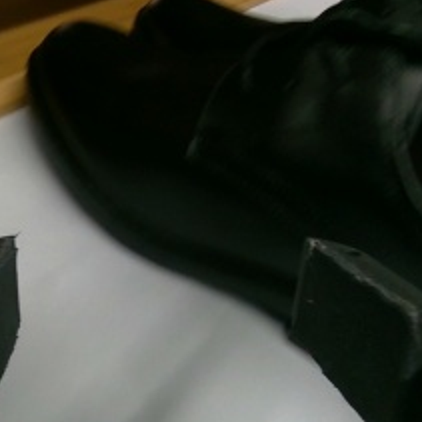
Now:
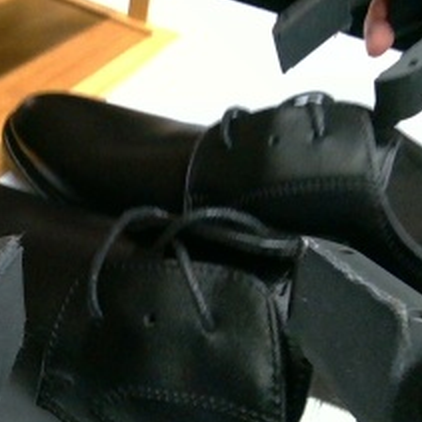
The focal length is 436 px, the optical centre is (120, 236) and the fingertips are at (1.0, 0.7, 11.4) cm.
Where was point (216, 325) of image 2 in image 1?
[350, 77]
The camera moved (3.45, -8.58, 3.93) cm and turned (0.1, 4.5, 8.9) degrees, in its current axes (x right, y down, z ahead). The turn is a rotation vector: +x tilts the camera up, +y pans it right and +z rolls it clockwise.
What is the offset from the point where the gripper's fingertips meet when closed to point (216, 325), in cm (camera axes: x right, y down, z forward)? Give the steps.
Match in image 1: (350, 77)
Lens distortion: small
With the camera's turn undone = (350, 77) rotated by (-0.1, -4.5, -8.9) degrees = (282, 53)
Shift in y = 53 - 325 = -272 px
Pixels from centre = 53 - 236 = -183 px
Depth = (focal length * move down - pixels from centre * move ahead) / shift = (436 * (-8.58) - (-183) * 3.93) / (-272) = (-3740.88 - (-719.19)) / (-272) = -3021.69 / (-272) = 11.1 cm
Right of the camera = (x - centre x) * depth / focal length = (216 - 120) * 11.1 / 436 = 2.4 cm
Down from the camera = (y - centre y) * depth / focal length = (325 - 236) * 11.1 / 436 = 2.3 cm
From the fingertips = (right, down, depth) - fingertips = (2.4, 2.3, 11.1) - (1.0, 0.7, 11.4) = (1.4, 1.6, -0.3) cm
Between the fingers? maybe
